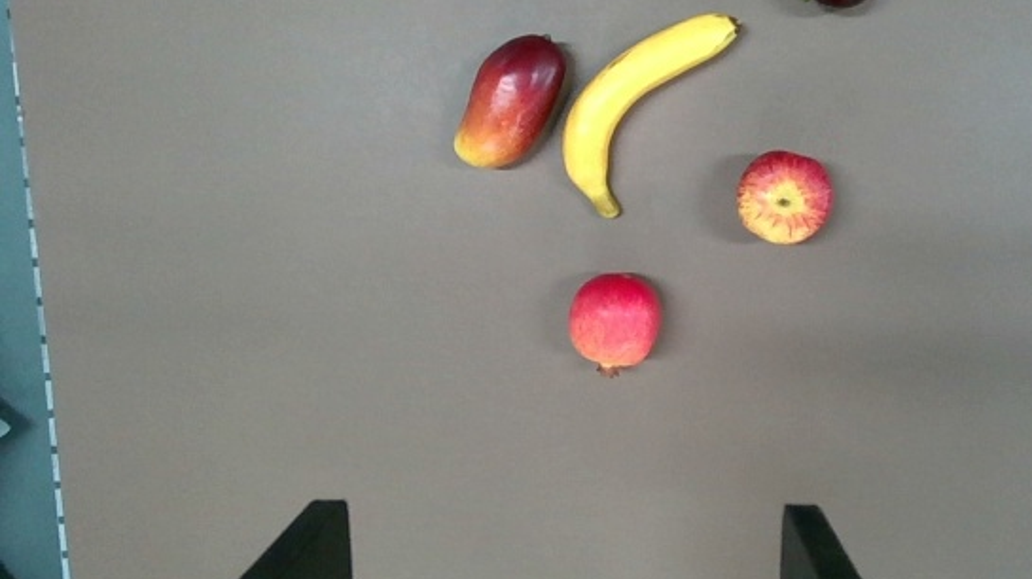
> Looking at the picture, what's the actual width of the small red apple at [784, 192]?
0.070 meters.
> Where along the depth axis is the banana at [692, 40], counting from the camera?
0.579 meters.
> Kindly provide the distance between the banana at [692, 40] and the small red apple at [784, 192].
0.141 meters.
